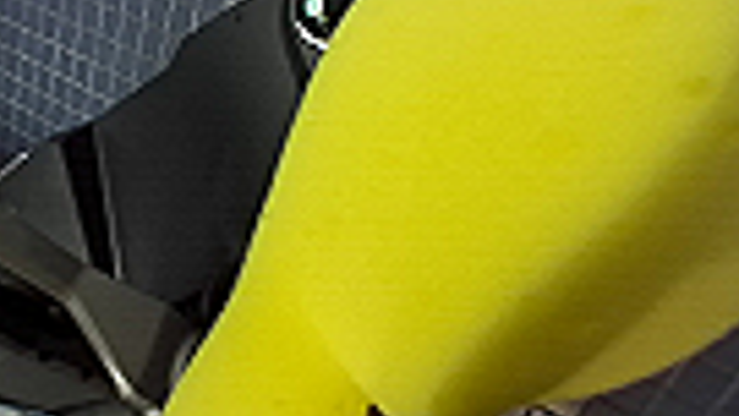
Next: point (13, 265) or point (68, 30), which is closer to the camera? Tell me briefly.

The closer one is point (13, 265).

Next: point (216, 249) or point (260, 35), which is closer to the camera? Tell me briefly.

The closer one is point (260, 35).

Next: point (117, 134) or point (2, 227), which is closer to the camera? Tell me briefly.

The closer one is point (2, 227).

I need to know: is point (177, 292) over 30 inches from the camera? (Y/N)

N.

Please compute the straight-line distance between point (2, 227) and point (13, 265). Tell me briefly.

Around 1 inch.

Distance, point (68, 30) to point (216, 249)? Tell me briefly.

About 27 inches apart.

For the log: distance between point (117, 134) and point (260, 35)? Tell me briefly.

That's roughly 10 inches.

